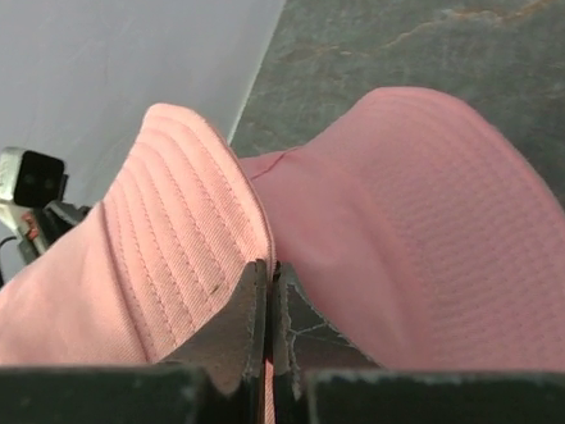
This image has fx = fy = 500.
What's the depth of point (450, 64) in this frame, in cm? Roughly 36.9 cm from the viewpoint.
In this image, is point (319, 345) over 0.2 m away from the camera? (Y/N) N
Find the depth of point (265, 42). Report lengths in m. Looks like 0.643 m.
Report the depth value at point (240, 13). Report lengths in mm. 629 mm from the camera.
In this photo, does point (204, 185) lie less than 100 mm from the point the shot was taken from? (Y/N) N
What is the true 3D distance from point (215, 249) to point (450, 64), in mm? It's about 286 mm.
